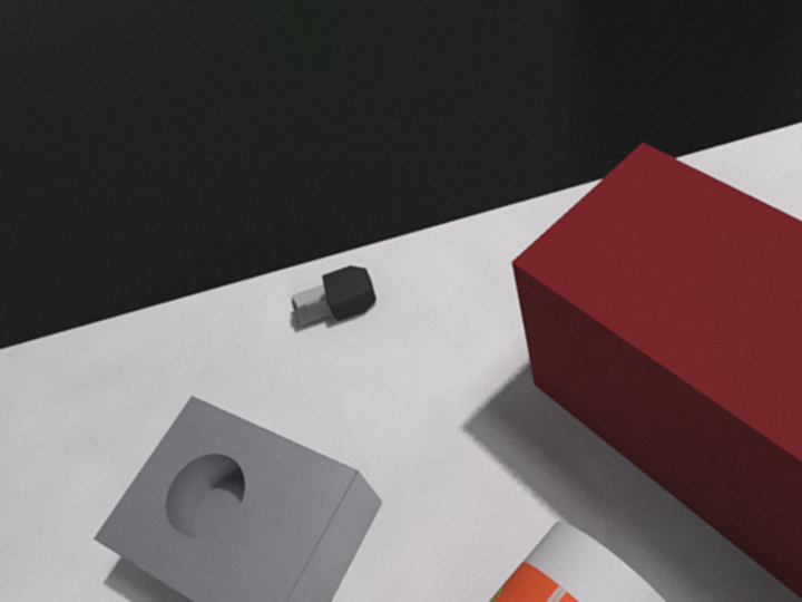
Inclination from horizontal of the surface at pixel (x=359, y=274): 20 degrees
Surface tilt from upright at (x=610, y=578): 85 degrees
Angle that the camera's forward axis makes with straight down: 37 degrees
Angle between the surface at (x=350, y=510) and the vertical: 0 degrees
